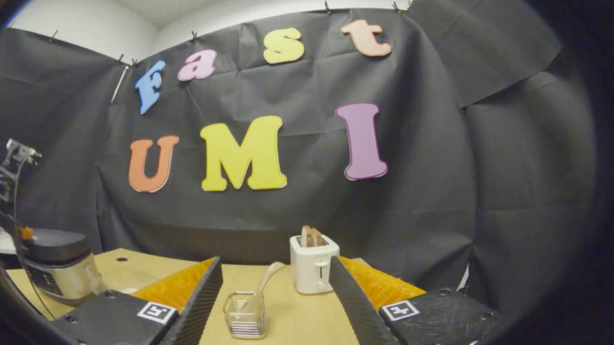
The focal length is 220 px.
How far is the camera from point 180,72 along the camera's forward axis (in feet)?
3.112

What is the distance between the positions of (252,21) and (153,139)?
0.908 metres

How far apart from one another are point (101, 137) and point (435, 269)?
5.915 ft

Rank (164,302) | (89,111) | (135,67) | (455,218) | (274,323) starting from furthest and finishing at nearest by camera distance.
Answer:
(135,67)
(89,111)
(455,218)
(274,323)
(164,302)

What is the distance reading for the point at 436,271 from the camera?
2.041 feet

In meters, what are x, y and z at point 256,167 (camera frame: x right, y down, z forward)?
(-0.178, -0.021, 0.777)

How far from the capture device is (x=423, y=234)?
68.5 centimetres

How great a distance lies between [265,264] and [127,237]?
0.748 m

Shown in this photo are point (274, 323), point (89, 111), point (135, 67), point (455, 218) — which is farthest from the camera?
point (135, 67)

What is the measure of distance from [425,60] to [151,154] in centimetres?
132.9

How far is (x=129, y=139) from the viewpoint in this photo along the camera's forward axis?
2.944ft

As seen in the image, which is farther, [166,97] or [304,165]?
[166,97]

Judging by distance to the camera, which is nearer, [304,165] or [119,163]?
[304,165]

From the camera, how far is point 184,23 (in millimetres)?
1601

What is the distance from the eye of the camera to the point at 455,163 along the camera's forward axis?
0.657 m

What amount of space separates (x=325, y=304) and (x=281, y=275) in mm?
250

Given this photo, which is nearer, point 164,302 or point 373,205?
point 164,302

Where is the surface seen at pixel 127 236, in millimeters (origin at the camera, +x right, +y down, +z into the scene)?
(-896, 371, 791)

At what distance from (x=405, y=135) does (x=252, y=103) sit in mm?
605

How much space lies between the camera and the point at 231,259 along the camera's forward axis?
29.59 inches

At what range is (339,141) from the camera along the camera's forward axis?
2.411 ft

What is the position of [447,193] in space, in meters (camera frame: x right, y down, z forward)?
(0.505, 0.078, 0.663)

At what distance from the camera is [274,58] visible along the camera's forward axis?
0.859 meters
